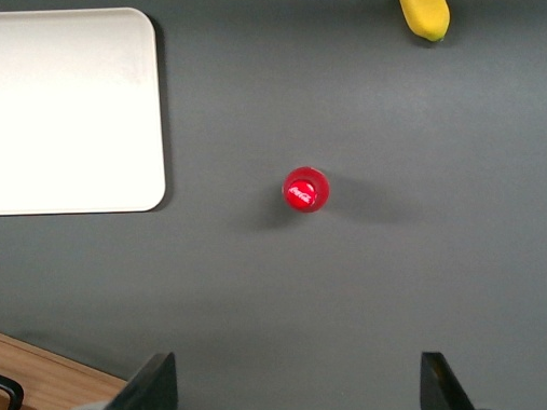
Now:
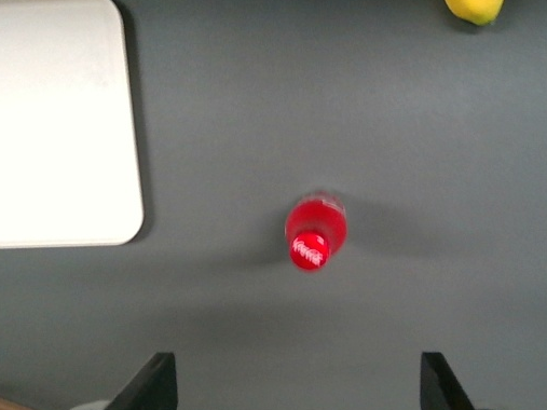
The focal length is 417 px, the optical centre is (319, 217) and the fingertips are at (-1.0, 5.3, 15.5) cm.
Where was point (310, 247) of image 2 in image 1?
[302, 191]
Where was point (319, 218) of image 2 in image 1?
[308, 178]
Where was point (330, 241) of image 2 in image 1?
[317, 191]
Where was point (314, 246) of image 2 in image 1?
[305, 191]
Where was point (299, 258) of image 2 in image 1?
[293, 197]
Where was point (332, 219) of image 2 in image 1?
[318, 180]
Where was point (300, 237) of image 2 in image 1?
[295, 184]
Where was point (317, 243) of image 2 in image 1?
[308, 189]
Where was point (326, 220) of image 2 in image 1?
[314, 177]
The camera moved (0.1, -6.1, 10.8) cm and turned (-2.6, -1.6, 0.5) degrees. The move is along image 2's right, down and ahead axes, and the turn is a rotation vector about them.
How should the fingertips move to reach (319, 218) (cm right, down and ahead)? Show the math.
Same point in image 1: (308, 178)
Lens distortion: small
With the camera's turn undone = (308, 178) rotated by (2.6, 1.6, -0.5) degrees = (319, 159)
Parallax in y = 159 - 218 = -59 px
Pixels from centre = 159 - 217 = -58 px
Depth = (focal length · move down - pixels from centre · move ahead) / parallax = (417 · (-6.1) - (-58) · 10.8) / (-59) = (-2543.7 - (-626.4)) / (-59) = -1917.3 / (-59) = 32.5 cm
Right of the camera = (x - centre x) · depth / focal length = (319 - 319) · 32.5 / 417 = 0.0 cm
Down from the camera = (y - centre y) · depth / focal length = (218 - 217) · 32.5 / 417 = 0.1 cm
Offset = (right, down, depth) - fingertips = (0.0, 0.1, 32.5) - (-1.0, 5.3, 15.5) = (1.0, -5.2, 17.0) cm
Between the fingers? no
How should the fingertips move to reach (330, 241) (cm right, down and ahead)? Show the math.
Same point in image 1: (317, 191)
Lens distortion: small
With the camera's turn undone = (317, 191) rotated by (2.6, 1.6, -0.5) degrees = (328, 172)
Parallax in y = 172 - 241 = -69 px
Pixels from centre = 172 - 217 = -45 px
Depth = (focal length · move down - pixels from centre · move ahead) / parallax = (417 · (-6.1) - (-45) · 10.8) / (-69) = (-2543.7 - (-486)) / (-69) = -2057.7 / (-69) = 29.8 cm
Right of the camera = (x - centre x) · depth / focal length = (330 - 319) · 29.8 / 417 = 0.8 cm
Down from the camera = (y - centre y) · depth / focal length = (241 - 217) · 29.8 / 417 = 1.7 cm
Offset = (right, down, depth) - fingertips = (0.8, 1.7, 29.8) - (-1.0, 5.3, 15.5) = (1.8, -3.6, 14.3) cm
Between the fingers? no
